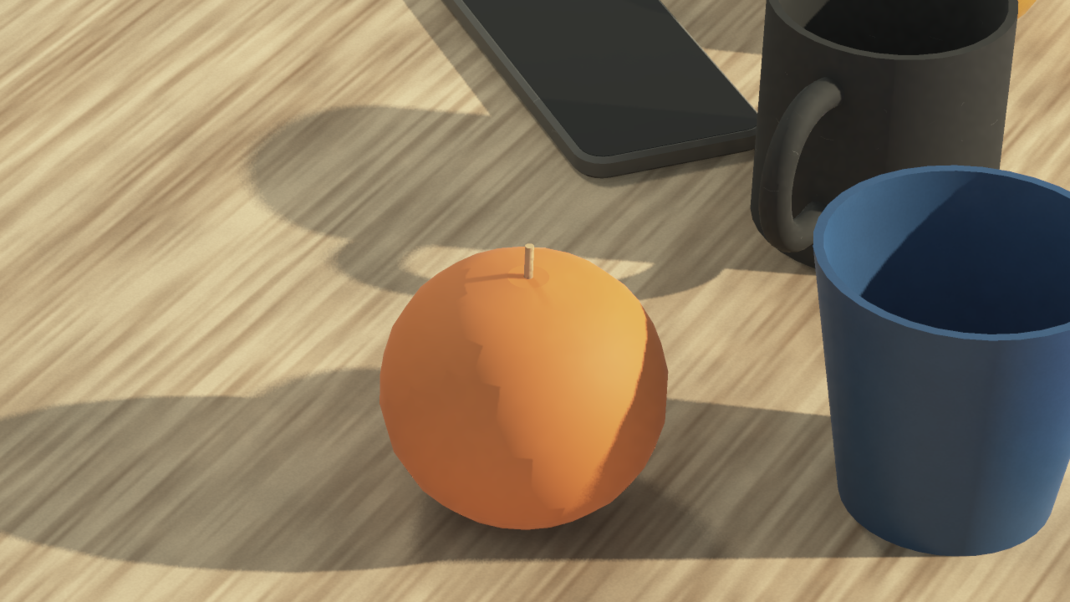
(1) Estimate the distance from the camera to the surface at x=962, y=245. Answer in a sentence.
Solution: The depth is 113.0 cm.
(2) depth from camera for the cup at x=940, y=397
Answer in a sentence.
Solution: It's roughly 106.6 cm from the lens.
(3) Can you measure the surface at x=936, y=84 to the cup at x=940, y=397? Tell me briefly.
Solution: Approximately 15.2 cm.
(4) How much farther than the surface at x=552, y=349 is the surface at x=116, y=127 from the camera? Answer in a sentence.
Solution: My estimate is 21.9 cm.
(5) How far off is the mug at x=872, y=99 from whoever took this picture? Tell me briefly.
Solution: Somewhere near 118.8 cm.
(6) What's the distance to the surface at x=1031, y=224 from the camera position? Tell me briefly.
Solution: 112.1 cm, roughly.
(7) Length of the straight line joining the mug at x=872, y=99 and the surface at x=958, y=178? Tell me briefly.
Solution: About 7.4 cm.
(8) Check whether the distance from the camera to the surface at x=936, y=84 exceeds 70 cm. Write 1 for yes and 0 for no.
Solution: 1
